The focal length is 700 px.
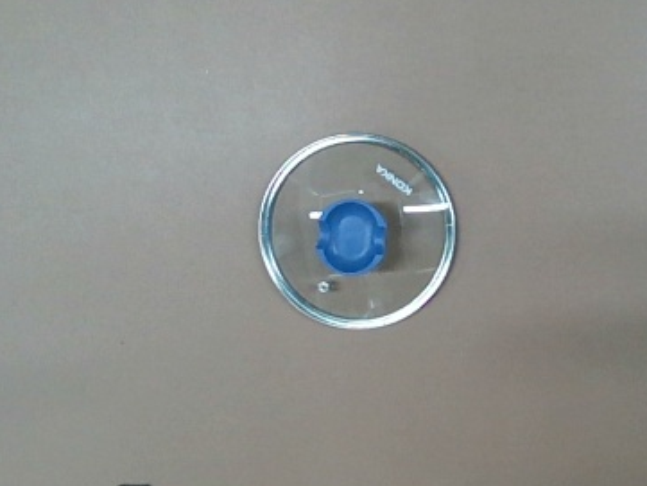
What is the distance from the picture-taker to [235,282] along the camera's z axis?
64.1cm

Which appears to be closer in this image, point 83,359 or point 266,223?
point 266,223

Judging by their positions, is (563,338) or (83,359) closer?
(563,338)

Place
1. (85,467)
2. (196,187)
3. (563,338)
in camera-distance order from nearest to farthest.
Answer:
(563,338), (196,187), (85,467)

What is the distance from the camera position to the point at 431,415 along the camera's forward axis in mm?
625

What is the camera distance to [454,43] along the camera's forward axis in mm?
587

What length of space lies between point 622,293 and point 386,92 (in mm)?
272

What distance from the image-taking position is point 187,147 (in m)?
0.634

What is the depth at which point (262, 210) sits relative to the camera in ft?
2.055

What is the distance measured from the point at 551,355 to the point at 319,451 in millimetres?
231

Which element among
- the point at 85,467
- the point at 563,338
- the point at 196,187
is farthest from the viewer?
the point at 85,467

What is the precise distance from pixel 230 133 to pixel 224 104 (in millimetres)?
25

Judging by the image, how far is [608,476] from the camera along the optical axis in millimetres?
605

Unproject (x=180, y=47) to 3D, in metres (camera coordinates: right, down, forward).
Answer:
(-0.122, -0.169, 0.626)

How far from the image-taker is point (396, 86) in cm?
59.9

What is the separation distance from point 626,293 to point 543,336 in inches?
3.21

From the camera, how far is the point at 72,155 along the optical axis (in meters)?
0.652

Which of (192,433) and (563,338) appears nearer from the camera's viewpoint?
(563,338)

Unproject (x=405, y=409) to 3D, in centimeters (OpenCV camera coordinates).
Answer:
(7.6, 15.3, 62.9)

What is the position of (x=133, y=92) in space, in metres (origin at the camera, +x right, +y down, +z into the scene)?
(-0.165, -0.132, 0.636)

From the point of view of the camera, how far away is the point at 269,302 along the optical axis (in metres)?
0.638

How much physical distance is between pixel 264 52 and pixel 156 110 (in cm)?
10.8

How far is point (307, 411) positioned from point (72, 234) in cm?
26.8
